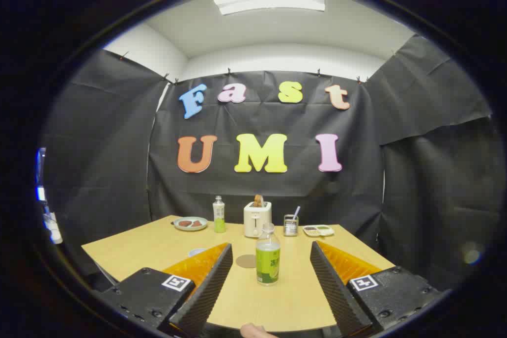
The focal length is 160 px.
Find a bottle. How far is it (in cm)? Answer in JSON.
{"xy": [267, 256], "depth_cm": 32.9}
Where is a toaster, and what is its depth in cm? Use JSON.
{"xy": [257, 219], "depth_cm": 70.0}
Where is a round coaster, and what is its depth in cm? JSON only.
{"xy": [245, 260], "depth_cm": 46.6}
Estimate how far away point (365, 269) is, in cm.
8.1
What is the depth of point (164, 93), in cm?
94.5
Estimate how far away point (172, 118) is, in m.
0.989
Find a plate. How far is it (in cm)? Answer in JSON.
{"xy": [190, 223], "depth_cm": 78.9}
